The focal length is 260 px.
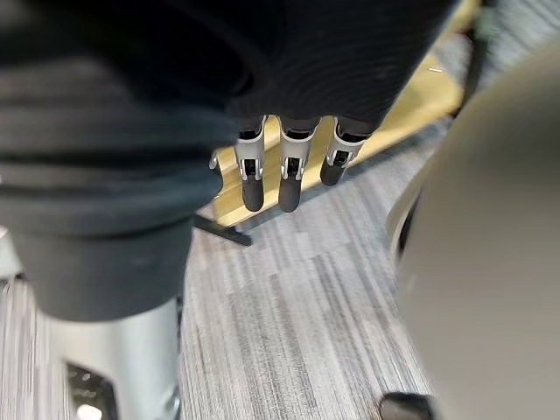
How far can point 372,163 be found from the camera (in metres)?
0.631

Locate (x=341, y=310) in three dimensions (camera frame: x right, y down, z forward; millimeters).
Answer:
(151, 198, 580)

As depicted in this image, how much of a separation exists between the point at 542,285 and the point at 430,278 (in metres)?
0.046

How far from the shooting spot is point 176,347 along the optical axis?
0.224ft

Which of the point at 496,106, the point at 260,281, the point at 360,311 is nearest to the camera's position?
the point at 496,106

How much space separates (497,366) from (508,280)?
39 mm

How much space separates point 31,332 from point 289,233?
1186 millimetres

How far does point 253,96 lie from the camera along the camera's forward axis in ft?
0.203

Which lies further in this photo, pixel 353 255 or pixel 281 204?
pixel 353 255

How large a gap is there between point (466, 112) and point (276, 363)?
621 mm

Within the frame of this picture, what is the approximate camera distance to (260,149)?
0.427 ft

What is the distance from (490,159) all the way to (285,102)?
0.112 meters

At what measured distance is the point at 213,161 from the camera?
0.064 meters

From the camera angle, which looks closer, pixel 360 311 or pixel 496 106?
pixel 496 106

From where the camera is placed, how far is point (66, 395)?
2.912 ft

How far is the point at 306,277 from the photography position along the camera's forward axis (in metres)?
0.633

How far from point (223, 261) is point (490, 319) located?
680 mm

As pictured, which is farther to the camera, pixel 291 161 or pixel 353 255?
pixel 353 255

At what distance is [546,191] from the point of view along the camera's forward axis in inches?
4.14

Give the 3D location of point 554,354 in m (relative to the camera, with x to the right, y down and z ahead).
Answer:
(0.107, 0.052, 0.098)

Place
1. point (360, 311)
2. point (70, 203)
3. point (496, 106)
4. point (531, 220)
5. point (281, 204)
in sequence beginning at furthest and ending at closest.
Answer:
point (360, 311)
point (281, 204)
point (496, 106)
point (531, 220)
point (70, 203)

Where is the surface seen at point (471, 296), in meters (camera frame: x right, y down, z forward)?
(0.092, 0.035, 0.122)

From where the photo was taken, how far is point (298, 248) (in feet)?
2.165
